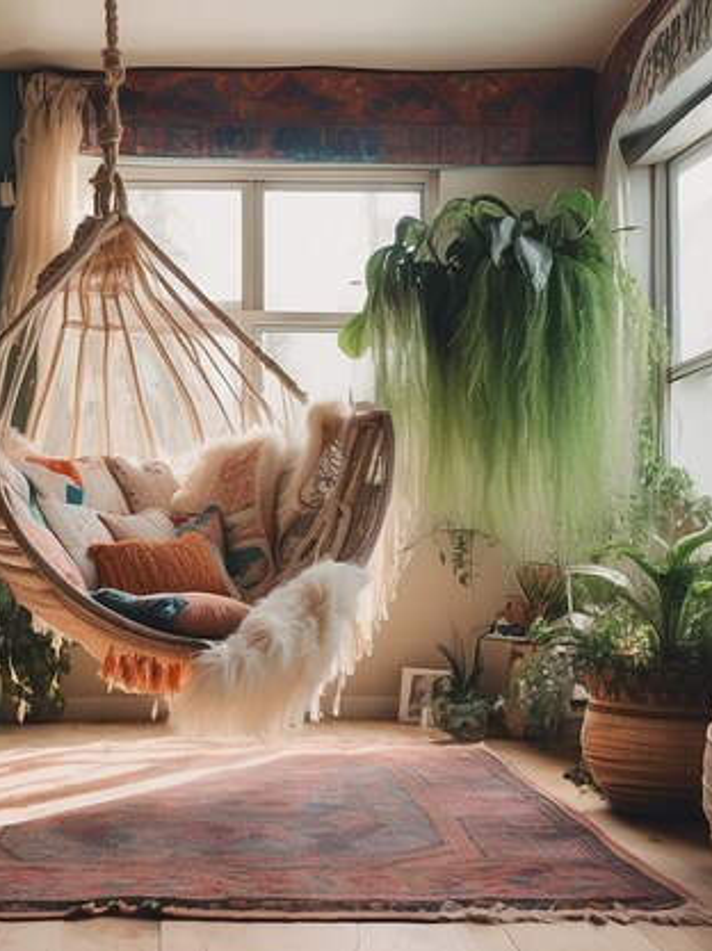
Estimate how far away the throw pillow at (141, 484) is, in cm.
351.2
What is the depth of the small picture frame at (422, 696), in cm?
418.4
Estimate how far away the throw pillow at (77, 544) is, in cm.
313.3
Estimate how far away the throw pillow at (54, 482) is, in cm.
322.9
